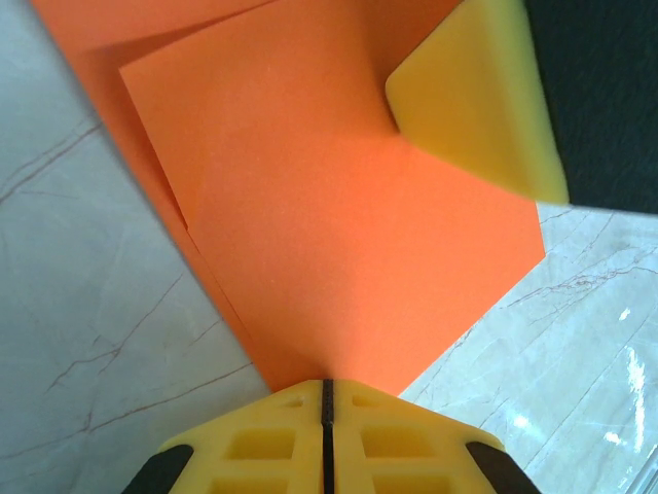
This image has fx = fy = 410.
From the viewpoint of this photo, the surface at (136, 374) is seven centimetres away.
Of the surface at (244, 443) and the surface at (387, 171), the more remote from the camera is the surface at (387, 171).
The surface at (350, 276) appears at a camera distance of nine centimetres.
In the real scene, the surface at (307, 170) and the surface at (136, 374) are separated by five centimetres, point to point.
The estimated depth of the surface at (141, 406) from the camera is seven centimetres.
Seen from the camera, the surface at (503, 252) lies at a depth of twelve centimetres.
